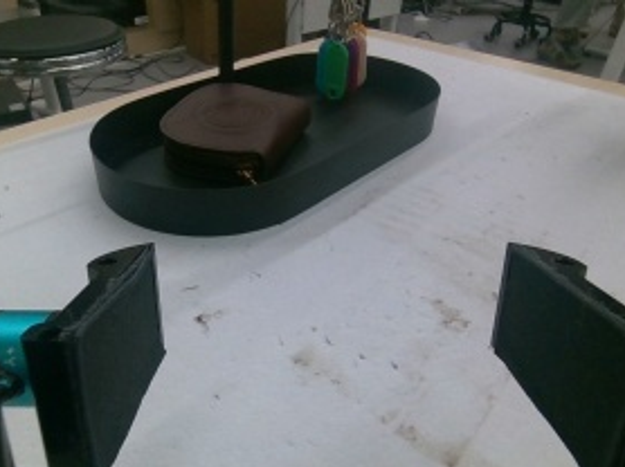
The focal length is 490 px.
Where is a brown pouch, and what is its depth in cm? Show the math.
Pixel: (234, 126)
Opposite edges: (163, 120), (291, 145)
Size in the image = sqrt((291 - 163)**2 + (145 - 120)**2) = 130 px
Real size ~ 8.9 cm
Distance = focal length * real size / size in the image = 490 * 8.9 / 130 = 33.5 cm
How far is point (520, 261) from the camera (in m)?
0.100
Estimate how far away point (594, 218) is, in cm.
30.1
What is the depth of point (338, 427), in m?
0.183
